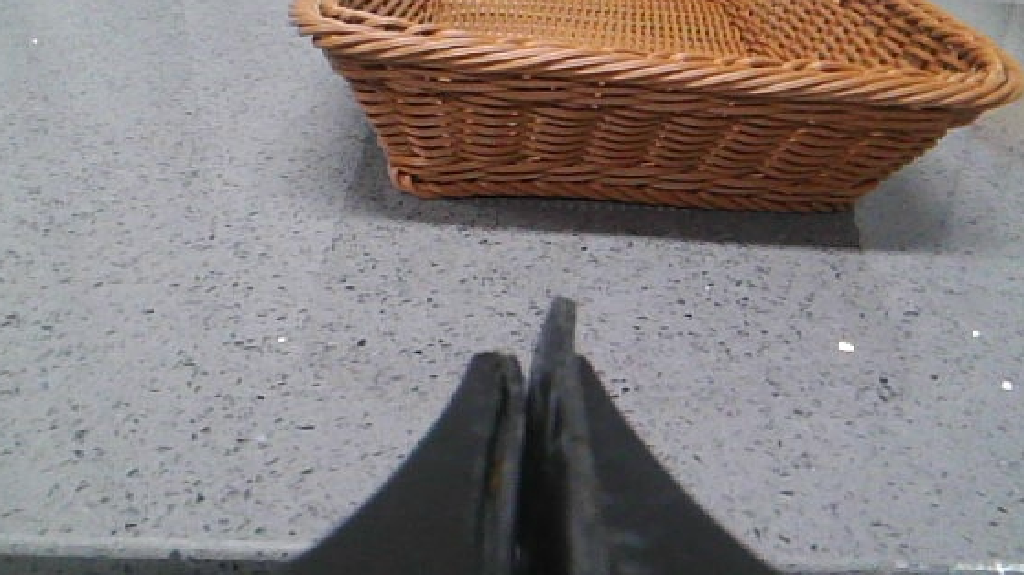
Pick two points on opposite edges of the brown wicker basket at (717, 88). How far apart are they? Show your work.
True span ≈ 22.9 cm
Opposite edges: (300, 30), (1010, 60)
Span in the image = √((1010 − 300)² + (60 − 30)²) = 711 px
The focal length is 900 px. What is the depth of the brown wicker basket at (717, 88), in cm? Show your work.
Depth = focal length × true span ÷ span in the image = 900 × 22.9 ÷ 711 = 29.0 cm
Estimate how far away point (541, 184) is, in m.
0.314
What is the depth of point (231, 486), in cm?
19.4
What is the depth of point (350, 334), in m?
0.246
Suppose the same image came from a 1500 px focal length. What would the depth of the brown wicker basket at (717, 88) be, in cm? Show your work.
Depth = focal length × true span ÷ span in the image = 1500 × 22.9 ÷ 711 = 48.3 cm
